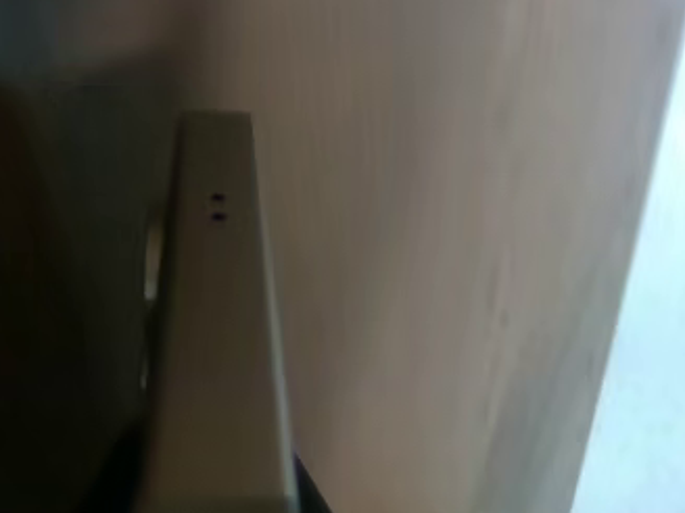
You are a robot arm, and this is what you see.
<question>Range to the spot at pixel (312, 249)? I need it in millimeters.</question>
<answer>Roughly 143mm from the viewpoint.</answer>
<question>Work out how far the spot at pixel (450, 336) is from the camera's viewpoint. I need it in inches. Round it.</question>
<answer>Its depth is about 10in.</answer>
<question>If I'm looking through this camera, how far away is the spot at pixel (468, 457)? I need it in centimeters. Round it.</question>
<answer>It's about 35cm away.</answer>
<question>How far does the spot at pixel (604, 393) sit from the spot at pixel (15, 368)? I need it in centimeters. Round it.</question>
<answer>82cm</answer>
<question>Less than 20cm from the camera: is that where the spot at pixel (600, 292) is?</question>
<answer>no</answer>
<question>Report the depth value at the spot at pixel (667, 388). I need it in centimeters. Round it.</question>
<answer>It's about 77cm away.</answer>
